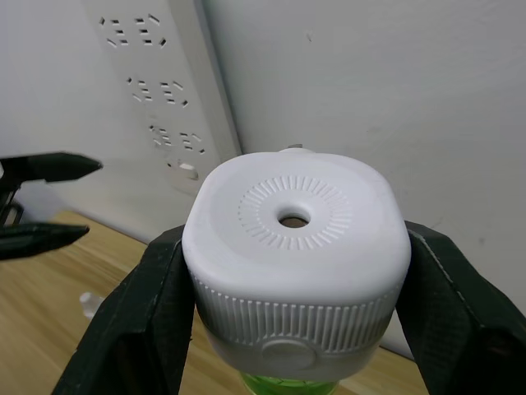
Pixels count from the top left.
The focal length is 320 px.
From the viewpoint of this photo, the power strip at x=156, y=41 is 8.4 inches away.
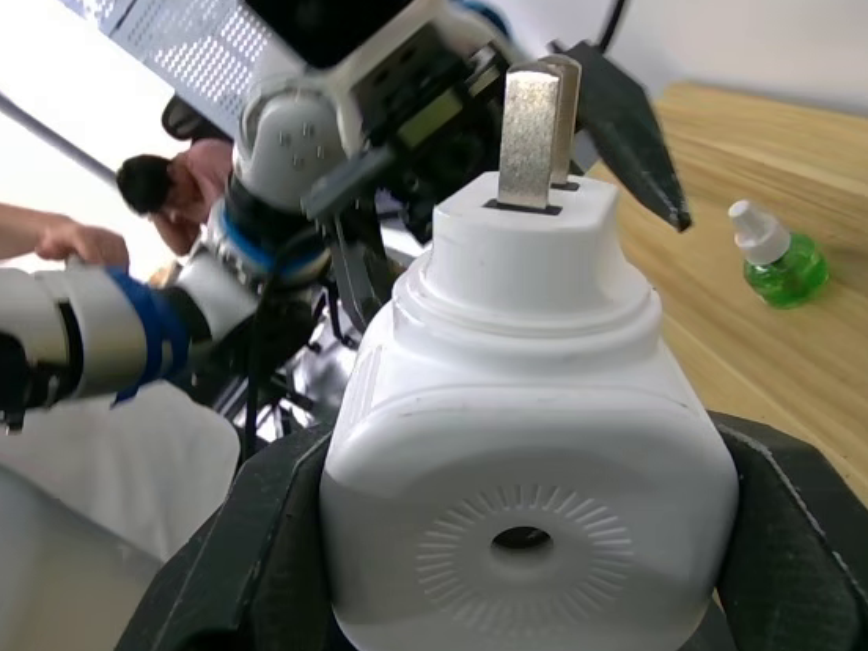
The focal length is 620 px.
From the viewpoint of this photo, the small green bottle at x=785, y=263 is 14.8 inches away.
